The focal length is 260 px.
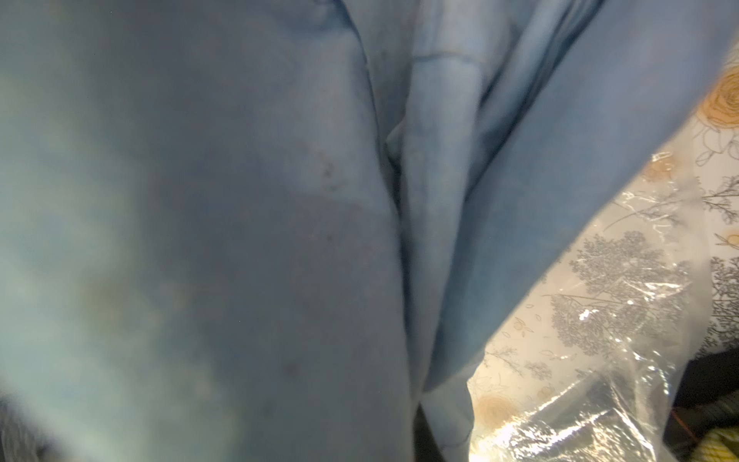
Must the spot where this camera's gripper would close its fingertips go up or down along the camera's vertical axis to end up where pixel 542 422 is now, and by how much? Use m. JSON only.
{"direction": "down", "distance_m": 0.120}

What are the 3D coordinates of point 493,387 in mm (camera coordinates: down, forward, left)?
(148, 265, -126)

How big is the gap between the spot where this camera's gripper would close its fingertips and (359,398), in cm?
4.3

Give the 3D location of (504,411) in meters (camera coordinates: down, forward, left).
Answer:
(0.170, 0.263, -0.136)

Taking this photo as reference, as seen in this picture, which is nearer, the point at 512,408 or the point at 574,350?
the point at 574,350

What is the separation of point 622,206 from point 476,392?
21.0 cm

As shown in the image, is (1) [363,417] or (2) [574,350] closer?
(1) [363,417]

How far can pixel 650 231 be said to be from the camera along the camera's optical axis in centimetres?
20.2

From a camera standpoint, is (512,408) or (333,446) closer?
(333,446)

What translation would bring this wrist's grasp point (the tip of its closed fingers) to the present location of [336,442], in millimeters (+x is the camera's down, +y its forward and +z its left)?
(-12, -44, 7)

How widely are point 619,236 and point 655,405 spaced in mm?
133

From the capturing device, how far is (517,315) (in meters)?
0.25

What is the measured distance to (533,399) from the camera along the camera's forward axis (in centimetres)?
25.0

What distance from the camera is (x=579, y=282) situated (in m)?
0.23

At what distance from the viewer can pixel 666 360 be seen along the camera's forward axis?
0.21 metres

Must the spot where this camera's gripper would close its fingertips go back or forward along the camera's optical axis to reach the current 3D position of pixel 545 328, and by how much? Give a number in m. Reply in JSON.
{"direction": "forward", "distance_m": 0.145}

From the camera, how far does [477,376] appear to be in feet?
0.89

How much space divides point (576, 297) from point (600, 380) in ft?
0.23

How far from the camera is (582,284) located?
8.83 inches

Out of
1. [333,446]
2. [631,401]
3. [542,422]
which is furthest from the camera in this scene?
[542,422]

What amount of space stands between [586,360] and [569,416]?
55mm

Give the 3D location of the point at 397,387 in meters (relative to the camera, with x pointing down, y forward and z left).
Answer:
(0.034, 0.062, -0.006)

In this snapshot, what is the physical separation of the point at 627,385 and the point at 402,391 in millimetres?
275

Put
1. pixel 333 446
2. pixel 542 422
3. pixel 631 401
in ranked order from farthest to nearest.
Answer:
pixel 542 422, pixel 631 401, pixel 333 446

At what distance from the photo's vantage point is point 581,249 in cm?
22.2

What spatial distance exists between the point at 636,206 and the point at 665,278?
0.06 m

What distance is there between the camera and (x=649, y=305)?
207 millimetres
